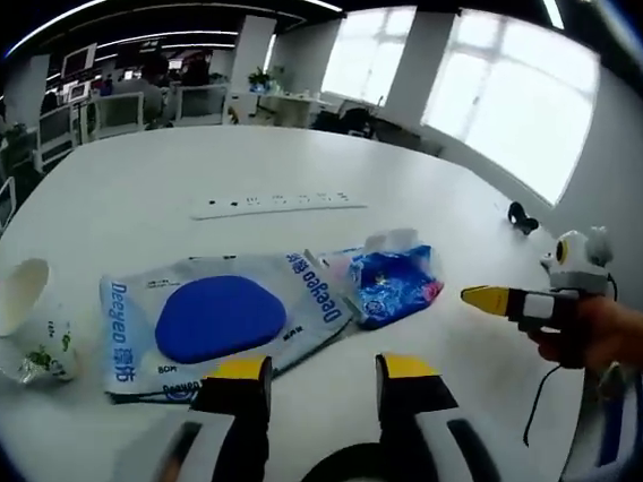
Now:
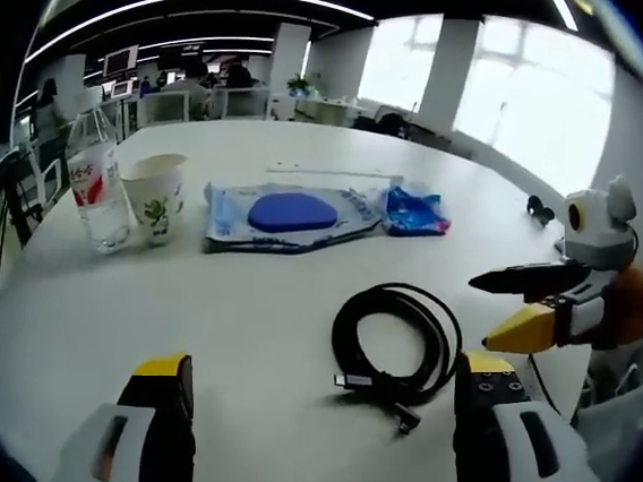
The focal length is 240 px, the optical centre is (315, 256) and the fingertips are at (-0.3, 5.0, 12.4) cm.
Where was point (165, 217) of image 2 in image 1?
[54, 362]
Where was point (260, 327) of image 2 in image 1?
out of view
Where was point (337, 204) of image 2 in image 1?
[286, 290]
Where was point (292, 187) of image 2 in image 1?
[221, 261]
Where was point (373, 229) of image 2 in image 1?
[340, 333]
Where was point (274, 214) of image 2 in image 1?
[194, 328]
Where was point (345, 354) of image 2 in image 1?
out of view
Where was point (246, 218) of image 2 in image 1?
[154, 341]
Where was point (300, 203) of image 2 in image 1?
[231, 296]
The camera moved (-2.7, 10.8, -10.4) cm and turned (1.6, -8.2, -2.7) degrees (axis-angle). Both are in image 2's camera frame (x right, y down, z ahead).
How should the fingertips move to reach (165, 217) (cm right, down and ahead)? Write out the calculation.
In image 1: (54, 362)
Lens distortion: too large to triangulate
Estimated depth: about 20.3 cm
Right of the camera: about -15.0 cm
Down from the camera: about -3.9 cm
From the fingertips = (right, down, depth) - fingertips = (-15.0, -3.9, 20.3) - (-0.3, 5.0, 12.4) = (-14.7, -8.9, 7.9) cm
Between the fingers? no
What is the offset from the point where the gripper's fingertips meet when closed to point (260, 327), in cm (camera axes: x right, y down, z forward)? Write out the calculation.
In image 1: out of view, so can't triangulate
Estimated depth: about 17.6 cm
Right of the camera: about -4.2 cm
Down from the camera: about 5.4 cm
From the fingertips = (right, down, depth) - fingertips = (-4.2, 5.4, 17.6) - (-0.3, 5.0, 12.4) = (-3.9, 0.4, 5.2) cm
Between the fingers? no
